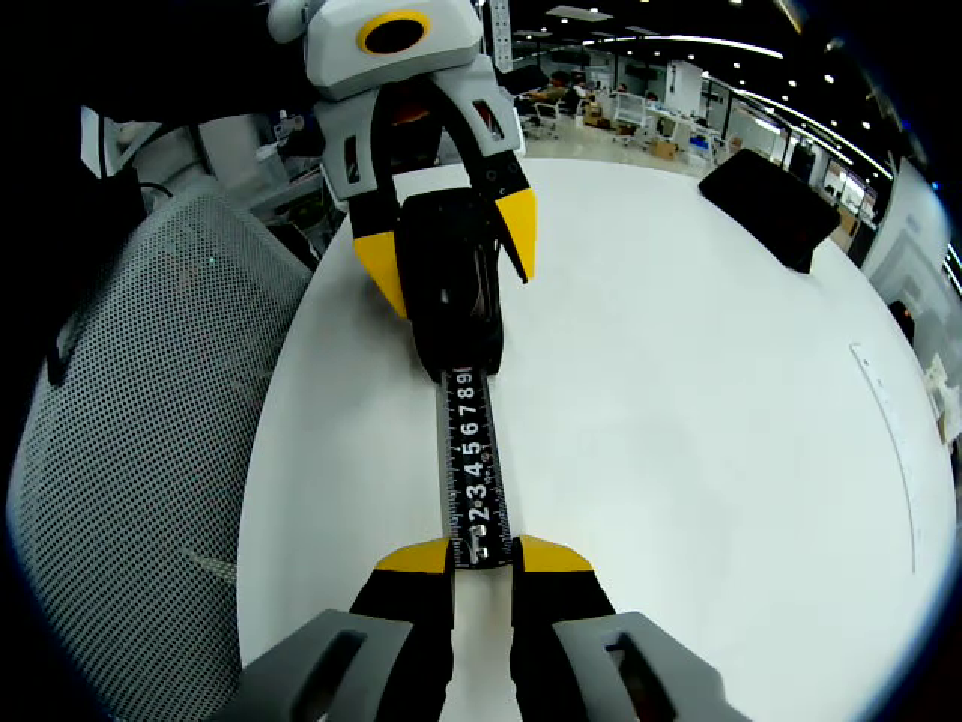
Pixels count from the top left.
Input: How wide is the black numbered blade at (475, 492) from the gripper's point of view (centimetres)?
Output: 2.2 cm
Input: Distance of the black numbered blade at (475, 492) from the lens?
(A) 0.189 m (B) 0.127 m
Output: B
